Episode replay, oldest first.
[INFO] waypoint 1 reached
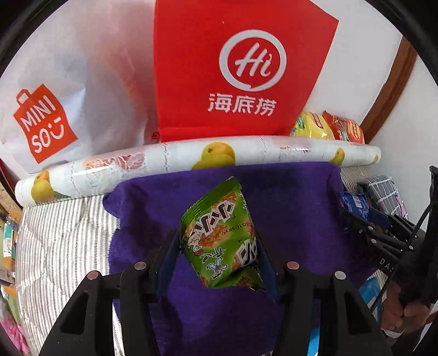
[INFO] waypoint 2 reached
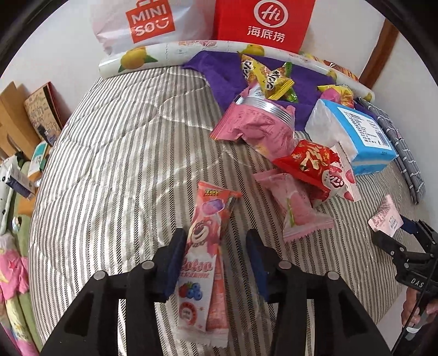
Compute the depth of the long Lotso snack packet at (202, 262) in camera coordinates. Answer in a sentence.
Along the camera's viewing axis, the long Lotso snack packet at (202, 262) is 9.7 cm out.
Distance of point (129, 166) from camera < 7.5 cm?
No
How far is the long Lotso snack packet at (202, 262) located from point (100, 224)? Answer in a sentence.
From the long Lotso snack packet at (202, 262) to point (100, 224) it is 9.6 cm.
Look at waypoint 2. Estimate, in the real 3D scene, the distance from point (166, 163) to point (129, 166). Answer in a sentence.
The Euclidean distance from point (166, 163) to point (129, 166) measures 3.9 cm.
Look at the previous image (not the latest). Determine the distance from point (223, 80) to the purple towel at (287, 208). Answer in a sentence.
As the crow flies, point (223, 80) to the purple towel at (287, 208) is 18.8 cm.
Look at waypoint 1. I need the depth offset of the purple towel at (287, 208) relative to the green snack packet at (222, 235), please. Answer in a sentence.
The range offset of the purple towel at (287, 208) beyond the green snack packet at (222, 235) is 13.0 cm.
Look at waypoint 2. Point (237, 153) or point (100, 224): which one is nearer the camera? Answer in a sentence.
Depth-wise, of point (237, 153) and point (100, 224), the nearer is point (100, 224).
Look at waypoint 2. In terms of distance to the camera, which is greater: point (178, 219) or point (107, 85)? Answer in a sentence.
Between point (107, 85) and point (178, 219), the one that lies farther from the camera is point (107, 85).
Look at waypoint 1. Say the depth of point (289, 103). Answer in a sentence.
The range from the camera to point (289, 103) is 20.9 cm.
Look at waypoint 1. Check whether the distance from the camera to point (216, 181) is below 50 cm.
Yes
